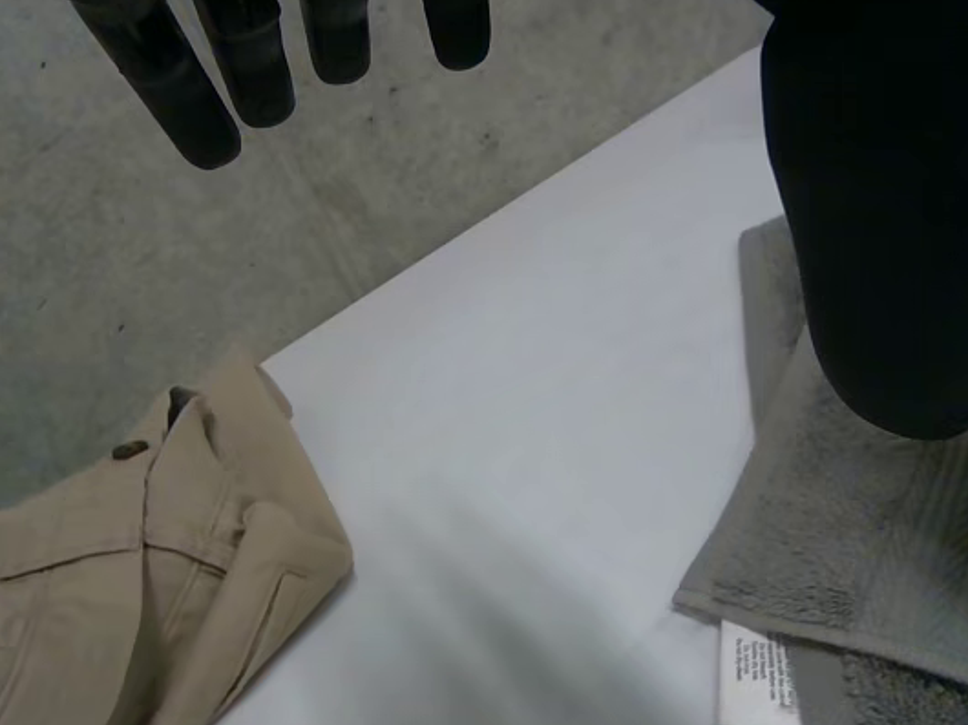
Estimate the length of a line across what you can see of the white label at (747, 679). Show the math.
Actual size ≈ 2.2 cm
Endpoints: (719, 679), (794, 681)
Apparent size = √((794 − 719)² + (681 − 679)²) = 75 px
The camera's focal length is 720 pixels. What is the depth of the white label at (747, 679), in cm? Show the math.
Depth = focal length × actual size ÷ apparent size = 720 × 2.2 ÷ 75 = 21.1 cm
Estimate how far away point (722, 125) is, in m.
0.713
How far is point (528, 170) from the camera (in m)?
0.825
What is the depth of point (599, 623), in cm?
27.0
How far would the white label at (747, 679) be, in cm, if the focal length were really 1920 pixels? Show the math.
Depth = focal length × actual size ÷ apparent size = 1920 × 2.2 ÷ 75 = 56.3 cm
